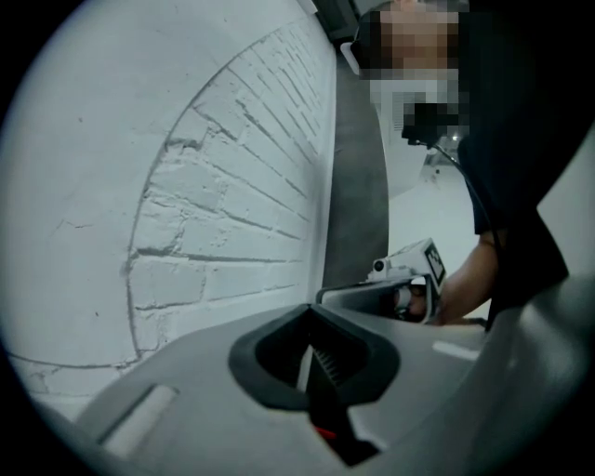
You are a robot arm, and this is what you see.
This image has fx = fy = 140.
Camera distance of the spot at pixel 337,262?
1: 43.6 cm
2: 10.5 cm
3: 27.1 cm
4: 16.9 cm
1
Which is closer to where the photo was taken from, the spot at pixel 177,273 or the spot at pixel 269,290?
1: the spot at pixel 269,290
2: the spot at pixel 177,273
2
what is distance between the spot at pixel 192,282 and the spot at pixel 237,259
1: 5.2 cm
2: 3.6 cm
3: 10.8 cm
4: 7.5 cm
4
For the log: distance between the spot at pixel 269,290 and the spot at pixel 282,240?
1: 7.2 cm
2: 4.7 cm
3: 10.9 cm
3
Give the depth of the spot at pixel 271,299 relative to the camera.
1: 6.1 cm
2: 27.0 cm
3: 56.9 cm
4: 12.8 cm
2
